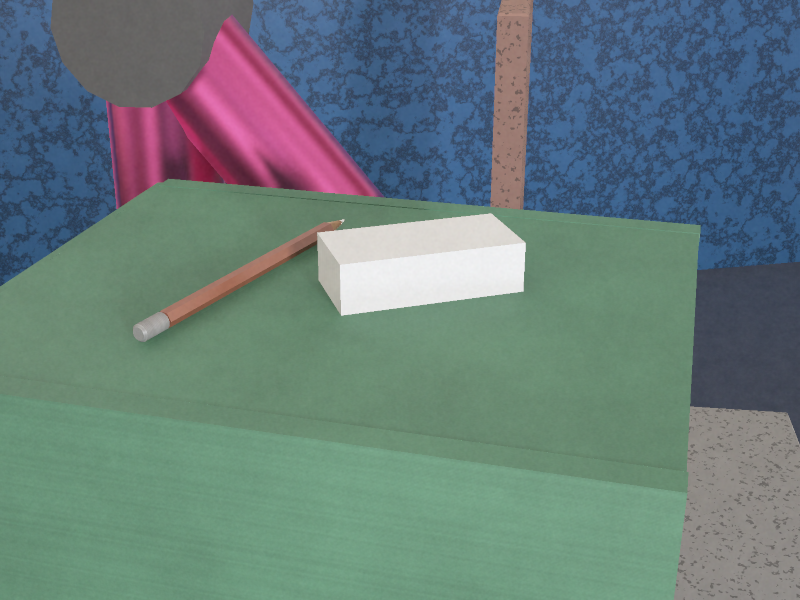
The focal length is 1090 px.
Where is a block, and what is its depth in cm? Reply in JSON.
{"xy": [419, 263], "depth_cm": 43.4}
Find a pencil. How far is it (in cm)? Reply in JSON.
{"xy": [228, 283], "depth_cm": 44.7}
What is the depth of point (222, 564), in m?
0.38
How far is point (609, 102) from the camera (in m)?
3.95
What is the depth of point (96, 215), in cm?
374.2
